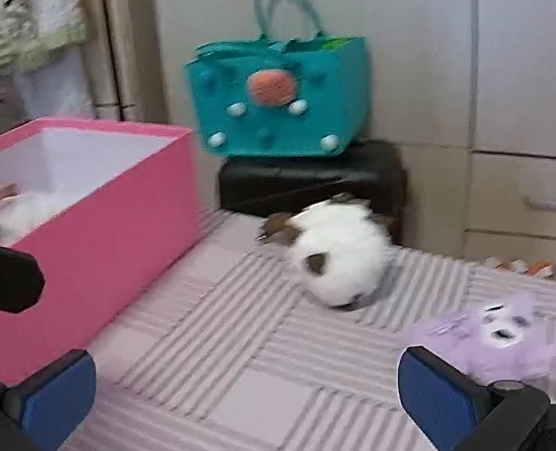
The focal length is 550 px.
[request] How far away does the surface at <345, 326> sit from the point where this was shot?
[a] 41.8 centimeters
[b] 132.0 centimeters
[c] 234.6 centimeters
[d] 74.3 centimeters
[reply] a
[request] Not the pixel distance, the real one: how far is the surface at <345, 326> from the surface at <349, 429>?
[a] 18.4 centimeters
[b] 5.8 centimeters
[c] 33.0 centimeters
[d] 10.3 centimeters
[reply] d
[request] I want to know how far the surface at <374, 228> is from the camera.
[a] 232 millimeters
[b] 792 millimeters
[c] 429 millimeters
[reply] c
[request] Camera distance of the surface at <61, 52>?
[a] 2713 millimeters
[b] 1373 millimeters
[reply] b
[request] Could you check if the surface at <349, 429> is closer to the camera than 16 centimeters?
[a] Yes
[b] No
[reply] b
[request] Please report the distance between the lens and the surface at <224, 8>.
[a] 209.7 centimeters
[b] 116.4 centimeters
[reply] b
